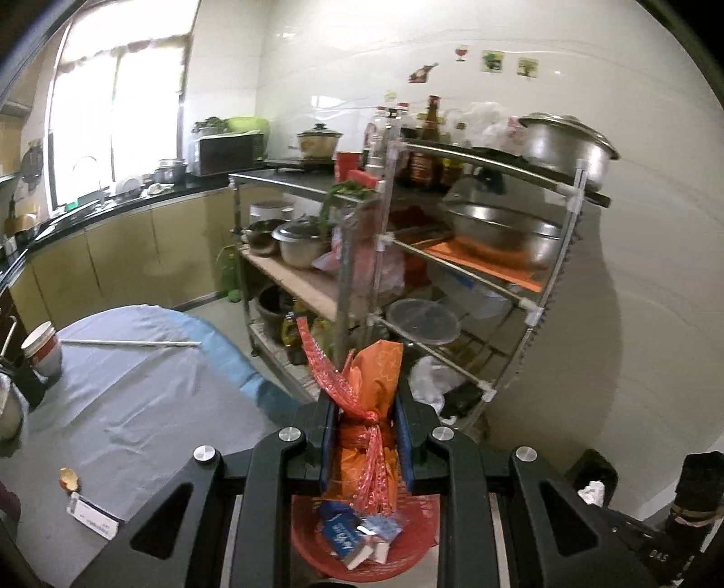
How much distance separates the camera from pixel (x=342, y=398), in mm? A rough figure will do. -> 91 mm
Farther one, pixel (x=335, y=145) or pixel (x=563, y=316)? -> Pixel (x=335, y=145)
What's the distance from my viewpoint to pixel (x=238, y=327), in mm? A rough figure will do. -> 1517 mm
Is pixel (x=324, y=250) nearer to the camera than pixel (x=171, y=326), or the other way round? -> Pixel (x=171, y=326)
